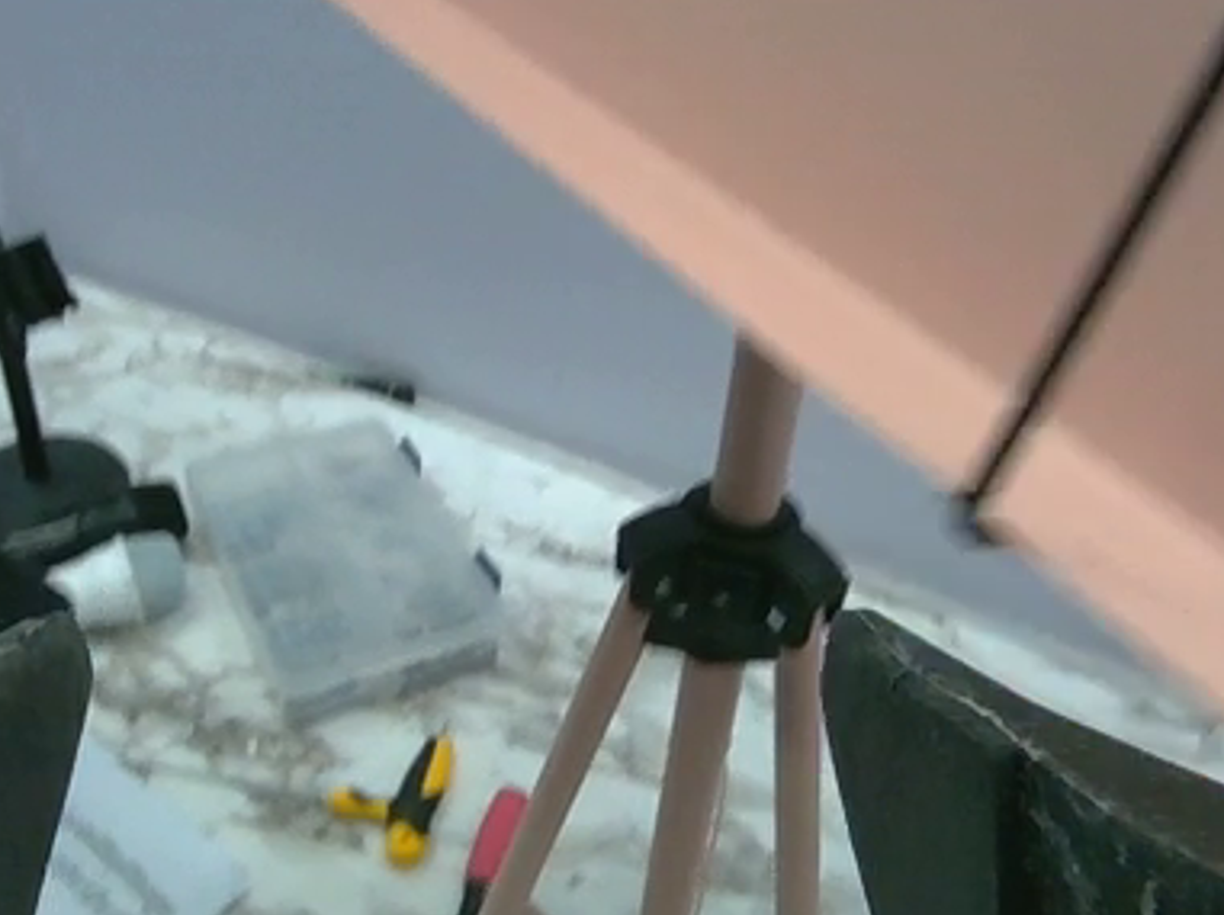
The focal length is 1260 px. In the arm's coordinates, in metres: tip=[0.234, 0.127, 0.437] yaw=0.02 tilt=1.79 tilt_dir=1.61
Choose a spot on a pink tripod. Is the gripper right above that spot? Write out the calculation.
Pink tripod: at (727, 579)
Where the gripper would land: below the picture
Gap right in the picture ≈ 0.070 m
Gap up in the picture ≈ 0.134 m
Picture right, in the arm's axes = (cos(yaw), sin(yaw)) = (cos(0.02), sin(0.02)) = (1.000, 0.020)
Picture up, in the arm's axes = (-sin(yaw), cos(yaw)) = (-0.020, 1.000)
Move = gap right × picture right + gap up × picture up = 0.070 × (1.000, 0.020) + 0.134 × (-0.020, 1.000) = (0.067, 0.135) m
Goal = tip + move = (0.234, 0.127) + (0.067, 0.135) = (0.301, 0.262) m
Distance to move = √(0.067² + 0.135²) = 0.151 m
Lined up (within 0.02 m)? 0.151 ≥ 0.02, so no
